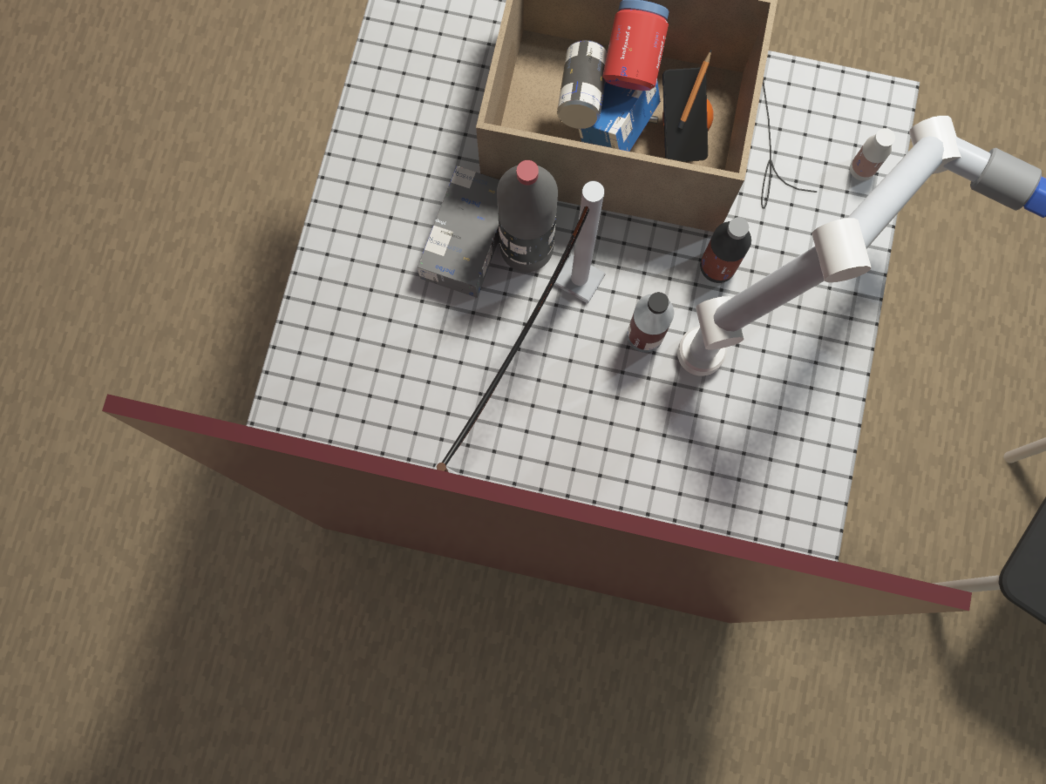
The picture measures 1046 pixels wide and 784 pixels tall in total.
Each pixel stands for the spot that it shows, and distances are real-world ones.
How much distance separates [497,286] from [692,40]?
515mm

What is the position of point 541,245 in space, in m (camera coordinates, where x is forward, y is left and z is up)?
(1.733, -0.029, 0.226)

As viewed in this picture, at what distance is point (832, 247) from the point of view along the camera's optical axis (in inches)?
53.86

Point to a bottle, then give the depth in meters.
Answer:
(650, 321), 1.673 meters

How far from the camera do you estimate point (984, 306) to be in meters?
2.768

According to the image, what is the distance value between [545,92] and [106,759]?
177.3 cm

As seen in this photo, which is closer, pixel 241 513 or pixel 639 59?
pixel 639 59

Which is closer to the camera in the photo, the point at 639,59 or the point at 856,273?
the point at 856,273

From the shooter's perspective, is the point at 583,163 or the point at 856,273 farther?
the point at 583,163

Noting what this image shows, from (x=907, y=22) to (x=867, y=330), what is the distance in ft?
4.828

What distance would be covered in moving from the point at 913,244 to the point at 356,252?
5.152ft

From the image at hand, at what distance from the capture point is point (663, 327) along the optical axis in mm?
1686

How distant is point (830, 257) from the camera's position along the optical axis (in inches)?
53.95

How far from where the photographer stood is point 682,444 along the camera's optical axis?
1.782m

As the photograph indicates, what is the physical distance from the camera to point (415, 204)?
1867 mm

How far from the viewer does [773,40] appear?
2.918 meters

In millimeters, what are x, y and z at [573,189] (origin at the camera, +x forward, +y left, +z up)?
(1807, -82, 325)

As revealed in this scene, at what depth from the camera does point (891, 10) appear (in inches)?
115.59
